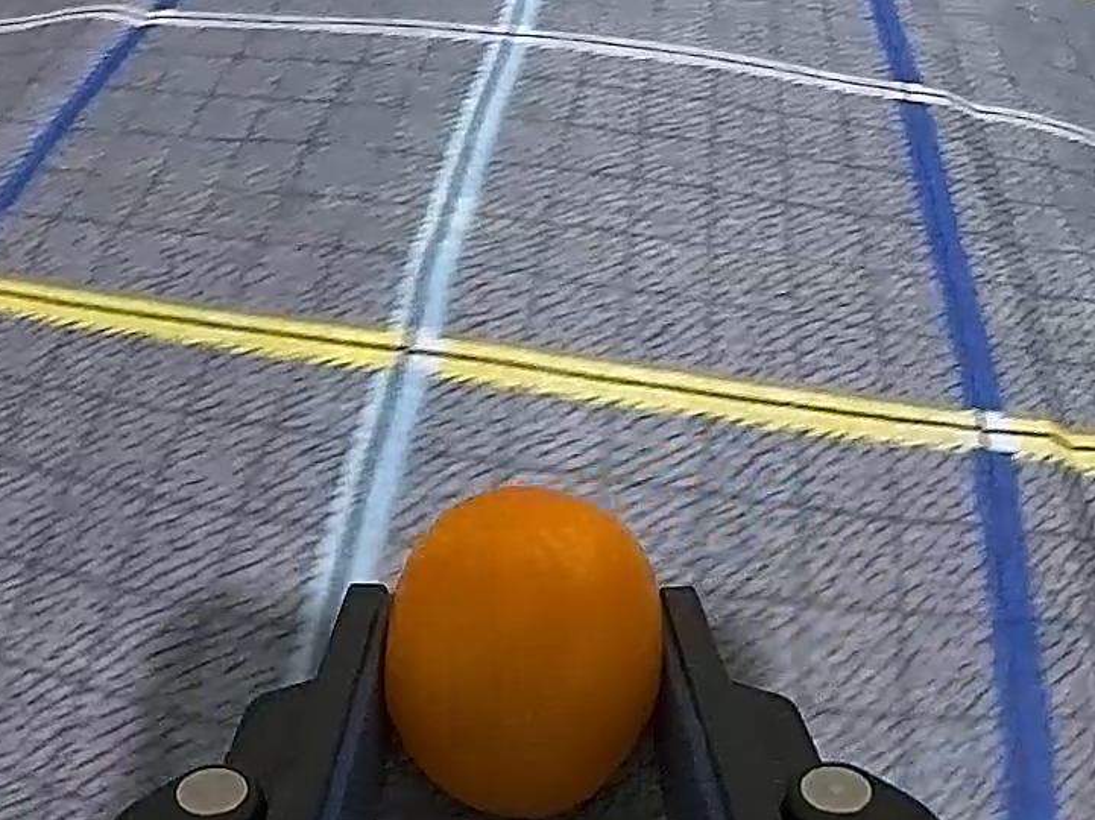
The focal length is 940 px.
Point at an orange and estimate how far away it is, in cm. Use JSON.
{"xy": [524, 649], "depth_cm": 9.6}
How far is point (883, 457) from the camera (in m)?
0.15
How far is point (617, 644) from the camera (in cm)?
9.8
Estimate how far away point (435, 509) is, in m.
0.14
